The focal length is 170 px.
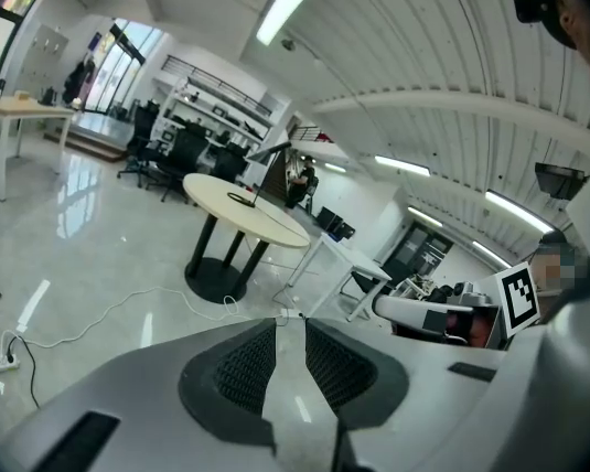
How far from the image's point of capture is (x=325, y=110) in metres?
2.909

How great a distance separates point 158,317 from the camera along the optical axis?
2.478ft

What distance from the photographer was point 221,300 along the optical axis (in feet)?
3.813

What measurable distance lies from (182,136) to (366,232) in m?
5.179

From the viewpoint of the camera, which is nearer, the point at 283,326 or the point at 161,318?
the point at 161,318

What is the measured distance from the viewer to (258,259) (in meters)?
1.162

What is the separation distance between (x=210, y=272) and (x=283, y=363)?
37.48 inches

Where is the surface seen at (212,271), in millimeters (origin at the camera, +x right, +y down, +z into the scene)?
(-743, 323, 1376)

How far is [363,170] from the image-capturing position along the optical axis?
4.880m

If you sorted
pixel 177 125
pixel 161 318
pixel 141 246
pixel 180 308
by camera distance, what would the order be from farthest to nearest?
pixel 177 125 → pixel 141 246 → pixel 180 308 → pixel 161 318

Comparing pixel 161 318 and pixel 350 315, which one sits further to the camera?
pixel 350 315

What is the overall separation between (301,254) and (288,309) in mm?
1604

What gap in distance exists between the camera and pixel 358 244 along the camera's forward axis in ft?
16.913

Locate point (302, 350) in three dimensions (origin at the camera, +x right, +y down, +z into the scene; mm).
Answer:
(68, 912, 1170)

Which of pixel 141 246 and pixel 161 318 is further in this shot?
pixel 141 246

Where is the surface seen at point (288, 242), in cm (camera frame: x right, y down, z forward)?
(-3.6, 3.3, 89.8)

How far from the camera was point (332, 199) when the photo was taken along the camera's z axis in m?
6.195

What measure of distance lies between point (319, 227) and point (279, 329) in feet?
15.074

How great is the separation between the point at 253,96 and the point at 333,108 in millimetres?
6229

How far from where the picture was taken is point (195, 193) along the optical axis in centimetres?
73.9

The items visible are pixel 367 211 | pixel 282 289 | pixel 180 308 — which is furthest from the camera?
pixel 367 211

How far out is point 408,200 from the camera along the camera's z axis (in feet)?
16.196

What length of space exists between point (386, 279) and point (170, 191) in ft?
10.905
